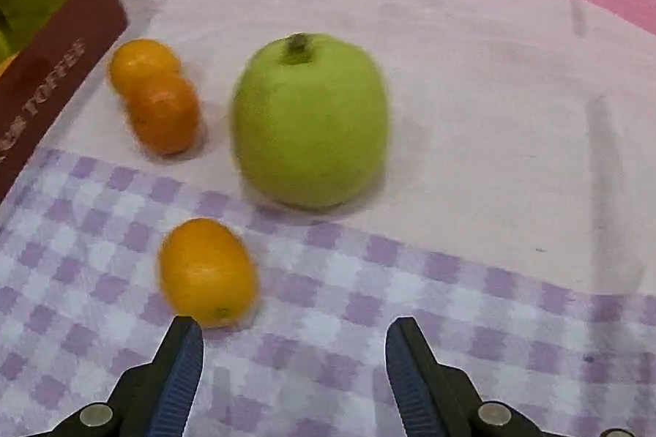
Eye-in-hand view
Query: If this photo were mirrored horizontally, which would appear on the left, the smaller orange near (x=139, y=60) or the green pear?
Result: the green pear
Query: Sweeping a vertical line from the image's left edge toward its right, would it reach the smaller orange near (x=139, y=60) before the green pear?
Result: yes
